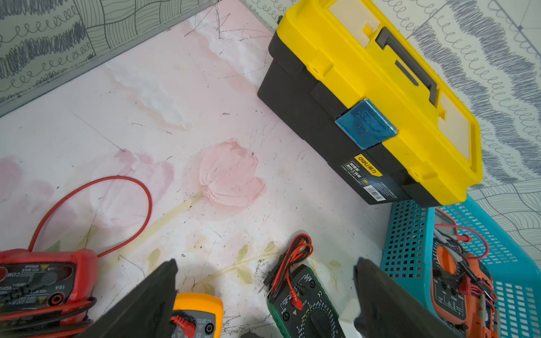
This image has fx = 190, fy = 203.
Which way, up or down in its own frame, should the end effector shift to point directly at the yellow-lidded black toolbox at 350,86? up
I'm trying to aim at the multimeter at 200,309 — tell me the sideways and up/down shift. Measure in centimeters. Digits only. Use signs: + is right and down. [-7.1, 13.3]
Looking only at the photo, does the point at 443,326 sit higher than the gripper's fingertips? no
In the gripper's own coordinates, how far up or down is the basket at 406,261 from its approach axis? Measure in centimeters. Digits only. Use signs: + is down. 19.2
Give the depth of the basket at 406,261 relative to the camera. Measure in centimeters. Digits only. 31.8
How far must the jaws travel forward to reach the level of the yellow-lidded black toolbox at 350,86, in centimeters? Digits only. 20.3
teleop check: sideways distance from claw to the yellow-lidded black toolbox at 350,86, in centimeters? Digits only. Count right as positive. 10.9
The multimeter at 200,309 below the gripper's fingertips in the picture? yes
